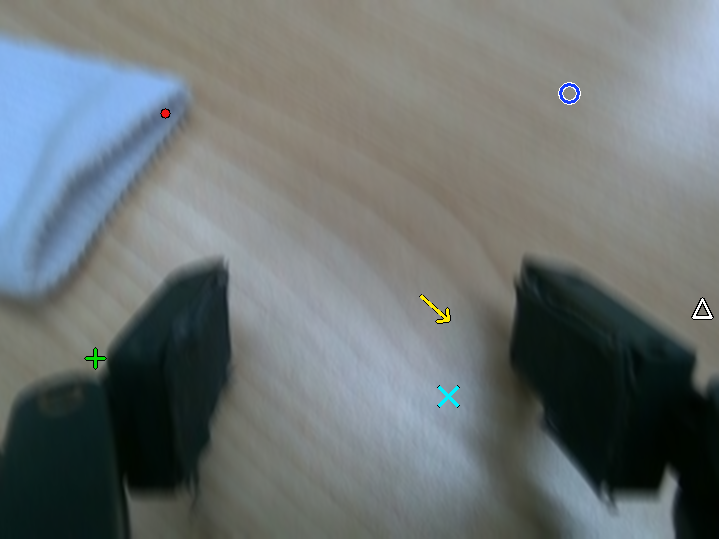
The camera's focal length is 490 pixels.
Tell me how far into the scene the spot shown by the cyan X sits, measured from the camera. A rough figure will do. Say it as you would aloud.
eleven centimetres
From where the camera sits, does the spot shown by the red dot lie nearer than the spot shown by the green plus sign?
no
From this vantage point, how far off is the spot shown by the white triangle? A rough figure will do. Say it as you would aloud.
twelve centimetres
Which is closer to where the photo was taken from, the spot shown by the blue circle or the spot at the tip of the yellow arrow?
the spot at the tip of the yellow arrow
